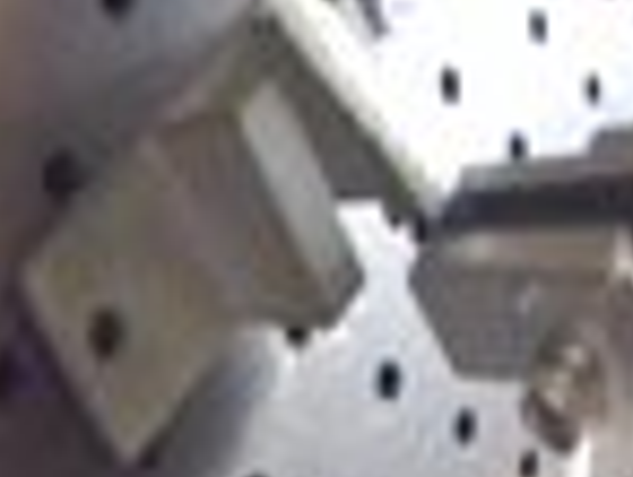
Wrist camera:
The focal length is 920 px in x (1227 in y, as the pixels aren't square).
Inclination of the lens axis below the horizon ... 51°
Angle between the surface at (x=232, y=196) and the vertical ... 1°
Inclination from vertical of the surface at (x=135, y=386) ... 86°
